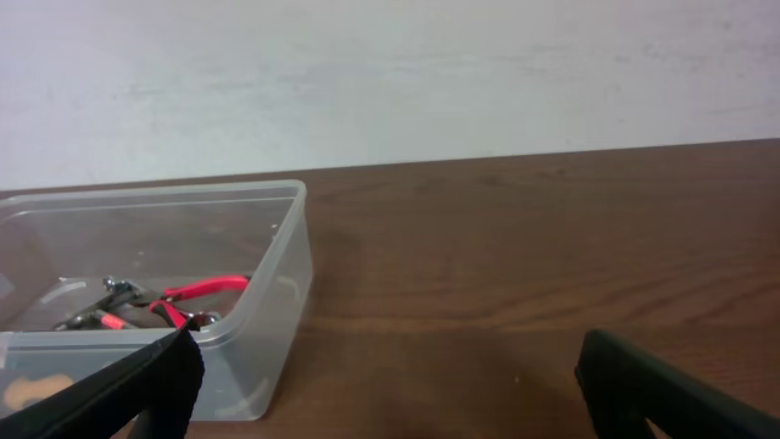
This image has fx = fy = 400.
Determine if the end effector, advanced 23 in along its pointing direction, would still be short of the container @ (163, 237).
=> No.
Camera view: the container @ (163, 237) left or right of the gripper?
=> Left.
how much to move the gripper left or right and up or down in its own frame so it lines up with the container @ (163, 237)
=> Left: 8.8 in, then down: 4.3 in.
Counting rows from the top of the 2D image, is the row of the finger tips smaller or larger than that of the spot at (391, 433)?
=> Smaller.
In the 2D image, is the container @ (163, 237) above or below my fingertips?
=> Above.
